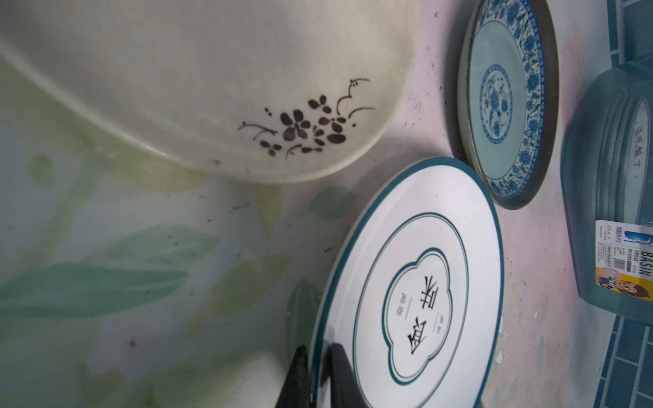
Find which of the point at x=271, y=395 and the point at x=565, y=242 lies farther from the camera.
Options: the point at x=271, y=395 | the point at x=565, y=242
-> the point at x=565, y=242
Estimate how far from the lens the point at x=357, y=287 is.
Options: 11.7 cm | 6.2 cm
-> 11.7 cm
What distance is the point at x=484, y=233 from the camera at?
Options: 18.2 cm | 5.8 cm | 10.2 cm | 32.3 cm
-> 18.2 cm
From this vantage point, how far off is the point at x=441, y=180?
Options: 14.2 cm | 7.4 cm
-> 14.2 cm
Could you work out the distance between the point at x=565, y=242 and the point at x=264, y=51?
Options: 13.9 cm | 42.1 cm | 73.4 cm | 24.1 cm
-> 42.1 cm
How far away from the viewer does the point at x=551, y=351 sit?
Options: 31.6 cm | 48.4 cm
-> 31.6 cm
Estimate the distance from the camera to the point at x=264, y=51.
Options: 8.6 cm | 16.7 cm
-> 8.6 cm
